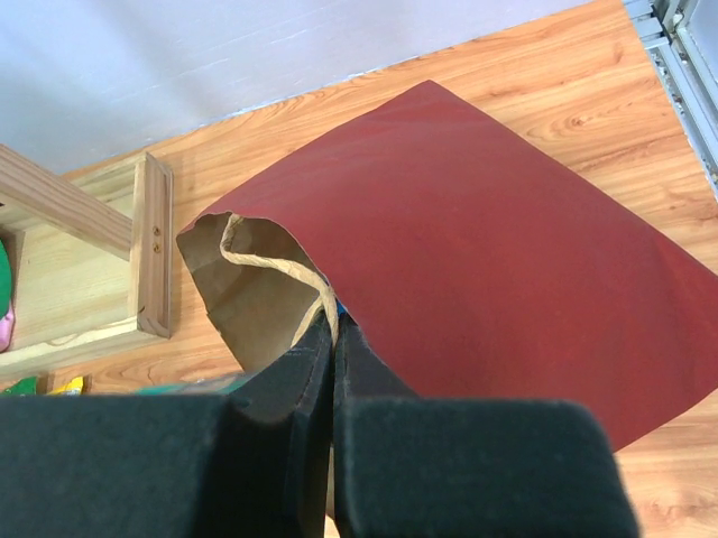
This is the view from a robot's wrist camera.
Q1. Find the distance between point <130, 300> and the camera.
A1. 0.47 meters

Q2. Find the distance between point <33, 391> and the camera.
A2. 0.52 meters

Q3. Find the distance between point <693, 433> and the camera.
A3. 0.33 meters

Q4. Find the distance between point <340, 82> and the camera.
A4. 0.56 meters

Q5. Find the distance between point <117, 254> and the camera.
A5. 0.50 meters

Q6. Find the distance between point <143, 278> and the camera.
A6. 0.49 meters

Q7. what depth is point <565, 164> at
A7. 0.43 meters

